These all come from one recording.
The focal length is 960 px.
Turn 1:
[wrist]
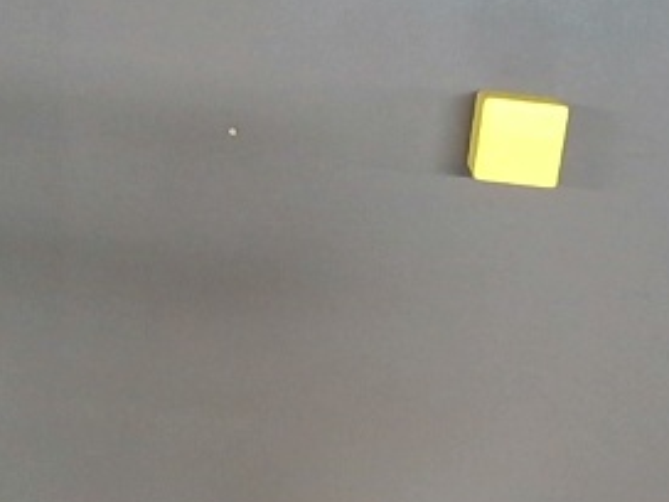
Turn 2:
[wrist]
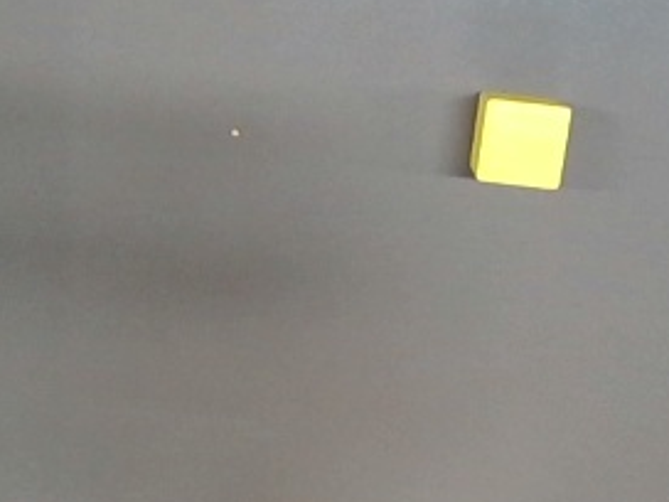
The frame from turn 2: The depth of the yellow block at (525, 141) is 0.555 m.
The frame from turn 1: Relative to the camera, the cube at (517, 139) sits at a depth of 0.555 m.
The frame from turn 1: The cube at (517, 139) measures 0.057 m across.
